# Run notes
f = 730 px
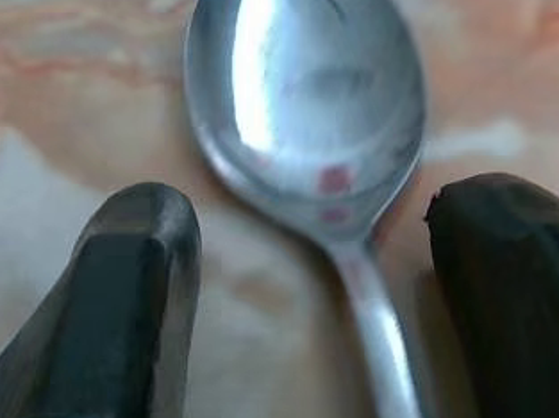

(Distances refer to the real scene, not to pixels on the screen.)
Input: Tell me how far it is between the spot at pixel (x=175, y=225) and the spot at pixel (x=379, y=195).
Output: Approx. 3.8 cm
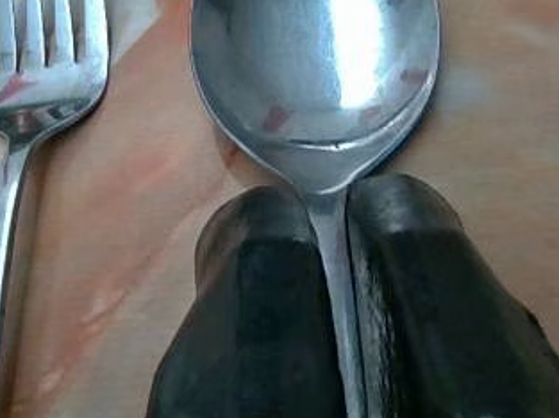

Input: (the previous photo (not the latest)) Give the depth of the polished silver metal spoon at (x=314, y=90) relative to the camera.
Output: Approx. 12.4 cm
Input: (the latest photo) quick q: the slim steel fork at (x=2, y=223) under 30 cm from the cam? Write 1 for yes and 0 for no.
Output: 1
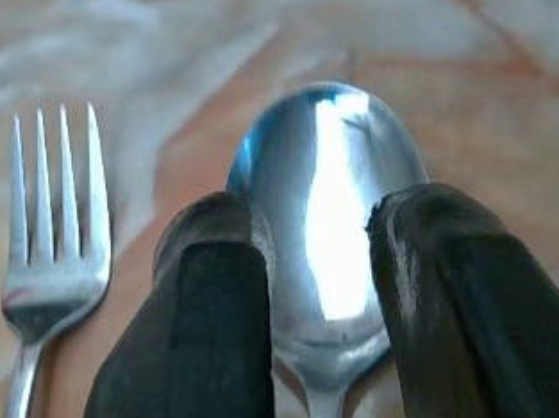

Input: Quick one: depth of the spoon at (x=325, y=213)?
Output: Approx. 15.2 cm
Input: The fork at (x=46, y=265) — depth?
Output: Approx. 15.5 cm
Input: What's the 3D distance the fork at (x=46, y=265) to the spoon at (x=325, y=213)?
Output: Approx. 6.2 cm
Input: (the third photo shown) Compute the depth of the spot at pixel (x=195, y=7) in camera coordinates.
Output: Approx. 21.8 cm
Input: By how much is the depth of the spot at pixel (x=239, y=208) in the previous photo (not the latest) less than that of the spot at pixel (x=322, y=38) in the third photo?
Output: 9.8 cm
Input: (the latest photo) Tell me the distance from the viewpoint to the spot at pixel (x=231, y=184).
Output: Approx. 17.0 cm
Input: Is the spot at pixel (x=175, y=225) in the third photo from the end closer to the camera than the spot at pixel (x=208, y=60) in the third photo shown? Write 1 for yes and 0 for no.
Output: 1
